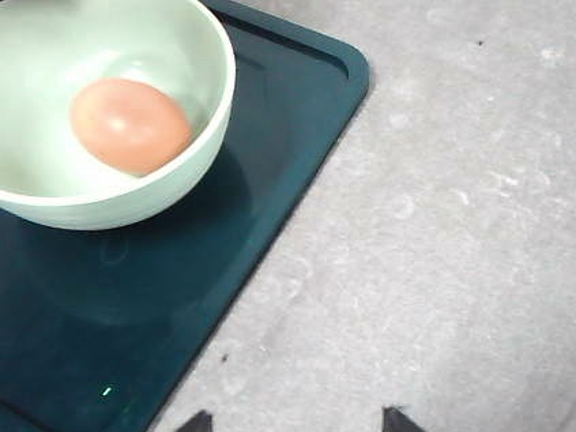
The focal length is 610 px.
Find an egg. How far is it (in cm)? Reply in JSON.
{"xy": [127, 123], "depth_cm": 27.8}
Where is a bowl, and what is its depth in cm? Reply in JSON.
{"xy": [3, 85], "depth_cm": 29.4}
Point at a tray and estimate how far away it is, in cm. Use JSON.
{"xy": [57, 337], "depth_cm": 27.4}
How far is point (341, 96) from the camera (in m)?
0.34
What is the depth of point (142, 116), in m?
0.28
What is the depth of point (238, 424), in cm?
26.0
